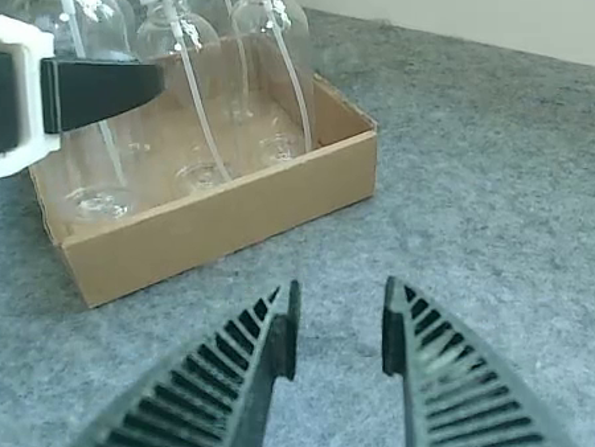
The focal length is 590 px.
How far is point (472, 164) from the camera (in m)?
0.340
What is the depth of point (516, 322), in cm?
25.3
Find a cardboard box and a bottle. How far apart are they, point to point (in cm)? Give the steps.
Cardboard box: pixel (115, 259), depth ≈ 25.4 cm
Bottle: pixel (269, 21), depth ≈ 28.8 cm
Gap in the image plane ≈ 12.6 cm
Depth gap = 28.8 − 25.4 = 3.4 cm
Total distance = √(gap in the image plane² + depth gap²) = √(12.6² + 3.4²) = 13.1 cm
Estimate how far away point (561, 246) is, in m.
0.287
